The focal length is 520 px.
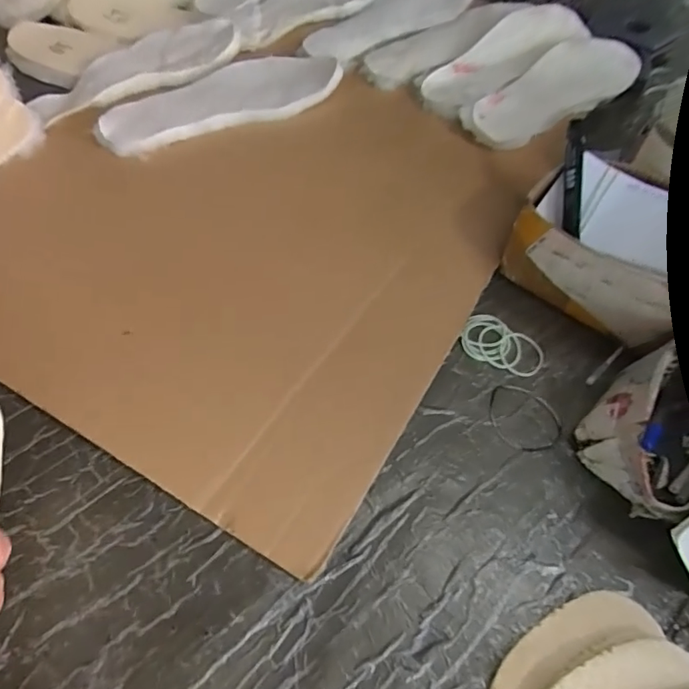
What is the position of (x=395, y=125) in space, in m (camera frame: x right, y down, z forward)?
(0.060, -0.255, 0.609)

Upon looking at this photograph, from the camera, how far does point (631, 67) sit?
25.51 inches

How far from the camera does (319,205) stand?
2.045 feet

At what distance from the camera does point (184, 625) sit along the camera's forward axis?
33.7 cm

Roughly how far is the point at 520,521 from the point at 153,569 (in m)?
0.263

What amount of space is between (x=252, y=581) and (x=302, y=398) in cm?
14.0

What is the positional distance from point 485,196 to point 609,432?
28.2 centimetres

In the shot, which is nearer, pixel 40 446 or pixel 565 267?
pixel 40 446

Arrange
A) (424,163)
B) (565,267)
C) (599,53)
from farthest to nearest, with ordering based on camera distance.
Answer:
(599,53)
(424,163)
(565,267)

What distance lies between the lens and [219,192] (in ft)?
1.991

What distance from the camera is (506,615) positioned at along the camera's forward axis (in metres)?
0.350

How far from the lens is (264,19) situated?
69.3 cm

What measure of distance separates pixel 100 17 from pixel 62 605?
73.2 centimetres

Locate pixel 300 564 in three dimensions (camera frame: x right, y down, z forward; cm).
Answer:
(-3.0, 15.3, 36.2)

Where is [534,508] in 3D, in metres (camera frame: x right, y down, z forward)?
(0.143, 0.123, 0.393)

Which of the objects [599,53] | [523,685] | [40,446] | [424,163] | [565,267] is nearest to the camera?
[523,685]

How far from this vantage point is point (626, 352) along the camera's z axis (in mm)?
468

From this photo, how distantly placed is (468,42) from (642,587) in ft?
2.064

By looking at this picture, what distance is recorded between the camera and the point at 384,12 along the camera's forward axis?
0.705 metres

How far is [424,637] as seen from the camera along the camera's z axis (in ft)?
1.120

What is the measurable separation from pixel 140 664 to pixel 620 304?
0.438 m

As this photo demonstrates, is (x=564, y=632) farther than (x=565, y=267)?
No

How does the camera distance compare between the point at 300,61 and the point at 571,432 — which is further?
the point at 300,61
